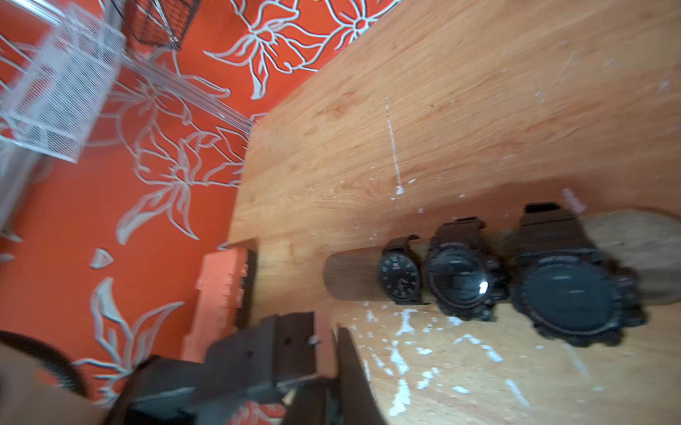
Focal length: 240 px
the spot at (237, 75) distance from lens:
68.2 cm
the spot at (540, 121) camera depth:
24.0 cm
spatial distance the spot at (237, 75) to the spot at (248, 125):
17.0 cm
